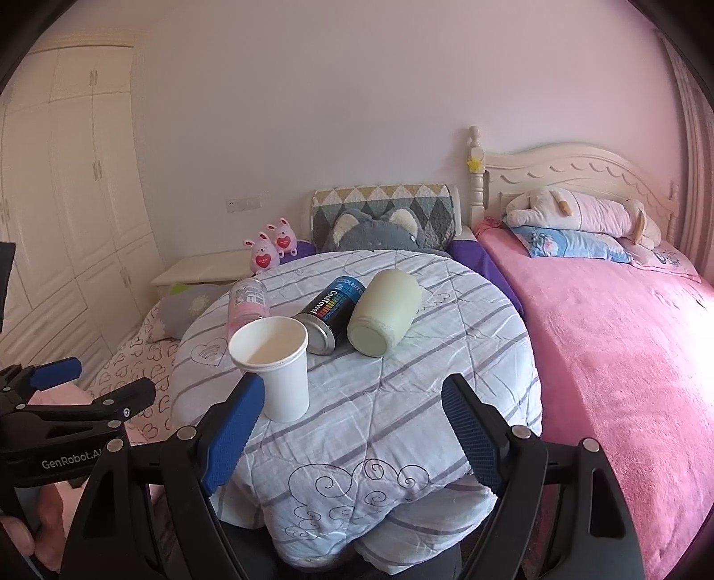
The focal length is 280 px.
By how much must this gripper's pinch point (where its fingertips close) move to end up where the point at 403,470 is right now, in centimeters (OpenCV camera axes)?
(4.4, 10.6, 7.5)

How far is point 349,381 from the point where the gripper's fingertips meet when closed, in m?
0.180

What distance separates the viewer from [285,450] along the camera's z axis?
229 mm

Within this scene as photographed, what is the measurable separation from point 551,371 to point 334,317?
52.0 centimetres

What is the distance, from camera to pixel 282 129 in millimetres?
1235

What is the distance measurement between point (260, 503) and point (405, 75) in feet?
5.150

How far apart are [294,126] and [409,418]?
1483 mm

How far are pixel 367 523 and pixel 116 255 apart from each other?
2127 millimetres

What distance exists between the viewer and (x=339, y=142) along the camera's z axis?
4.046ft

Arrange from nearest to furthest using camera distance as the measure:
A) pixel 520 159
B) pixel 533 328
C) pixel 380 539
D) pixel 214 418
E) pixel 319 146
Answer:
pixel 214 418
pixel 380 539
pixel 533 328
pixel 520 159
pixel 319 146

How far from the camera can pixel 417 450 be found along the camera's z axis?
21.5cm

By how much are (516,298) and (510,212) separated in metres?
0.579

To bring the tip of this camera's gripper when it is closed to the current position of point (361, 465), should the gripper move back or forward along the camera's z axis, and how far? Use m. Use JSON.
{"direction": "forward", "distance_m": 0.083}

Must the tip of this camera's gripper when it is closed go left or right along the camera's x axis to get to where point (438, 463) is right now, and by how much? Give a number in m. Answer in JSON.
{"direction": "right", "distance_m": 0.075}

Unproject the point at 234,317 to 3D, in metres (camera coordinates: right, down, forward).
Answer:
(-0.152, 0.015, 0.336)

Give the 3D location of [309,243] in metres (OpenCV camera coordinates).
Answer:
(-0.196, -0.291, 1.264)

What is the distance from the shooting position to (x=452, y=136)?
1.103 m

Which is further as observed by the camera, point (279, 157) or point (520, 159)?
point (279, 157)

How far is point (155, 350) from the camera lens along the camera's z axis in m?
1.103

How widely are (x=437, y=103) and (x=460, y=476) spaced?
1.442 m

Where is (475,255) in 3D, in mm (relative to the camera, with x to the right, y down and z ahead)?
(454, -186, 933)

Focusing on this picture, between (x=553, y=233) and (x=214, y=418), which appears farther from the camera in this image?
(x=553, y=233)

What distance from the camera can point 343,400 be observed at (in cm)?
27.9

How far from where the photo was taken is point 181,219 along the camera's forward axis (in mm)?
1616

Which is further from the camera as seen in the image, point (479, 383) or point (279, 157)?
point (279, 157)

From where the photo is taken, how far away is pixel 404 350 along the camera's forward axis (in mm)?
337

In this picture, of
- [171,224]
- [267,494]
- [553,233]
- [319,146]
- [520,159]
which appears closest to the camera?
[267,494]
